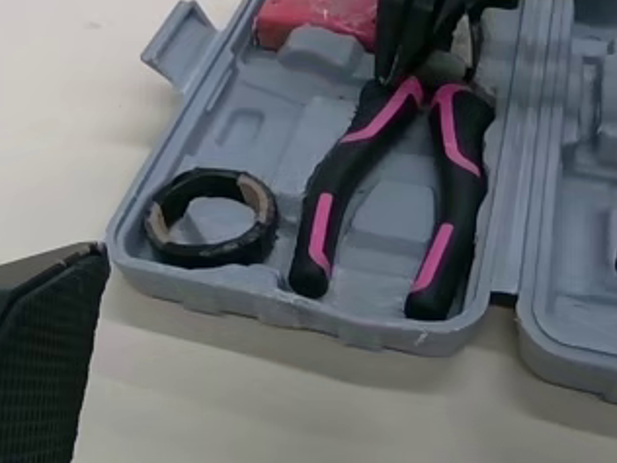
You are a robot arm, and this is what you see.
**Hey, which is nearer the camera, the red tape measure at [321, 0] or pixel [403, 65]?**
pixel [403, 65]

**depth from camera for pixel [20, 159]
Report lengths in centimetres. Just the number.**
29.7

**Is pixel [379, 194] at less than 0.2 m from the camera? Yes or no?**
No

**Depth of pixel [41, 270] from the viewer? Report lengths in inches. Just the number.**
3.3

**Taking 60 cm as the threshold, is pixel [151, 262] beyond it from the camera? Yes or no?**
No

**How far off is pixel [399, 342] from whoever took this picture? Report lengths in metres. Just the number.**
0.218

